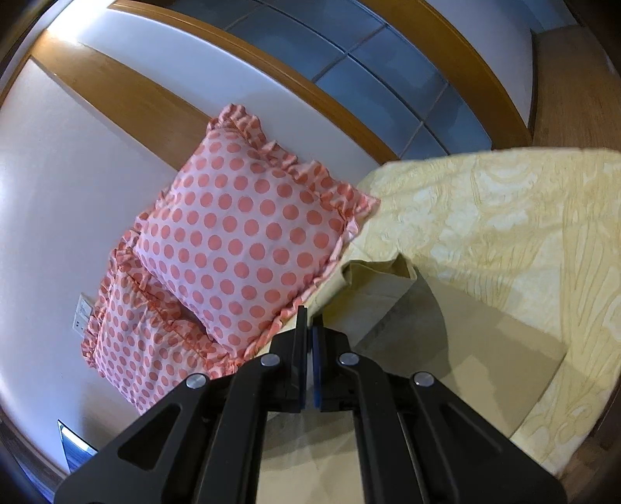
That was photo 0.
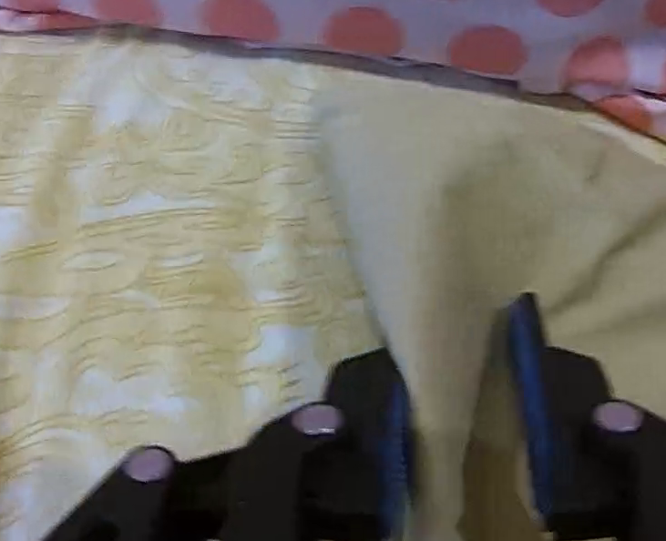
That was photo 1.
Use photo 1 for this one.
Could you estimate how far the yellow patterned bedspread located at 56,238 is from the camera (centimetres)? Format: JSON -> {"result_cm": 15}
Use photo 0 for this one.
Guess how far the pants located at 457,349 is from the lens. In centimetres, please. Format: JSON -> {"result_cm": 14}
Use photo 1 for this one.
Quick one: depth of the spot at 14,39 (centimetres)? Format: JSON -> {"result_cm": 18}
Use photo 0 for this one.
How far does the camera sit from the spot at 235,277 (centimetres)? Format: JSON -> {"result_cm": 42}
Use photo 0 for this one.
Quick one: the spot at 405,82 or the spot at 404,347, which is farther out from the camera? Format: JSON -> {"result": "spot at 405,82"}
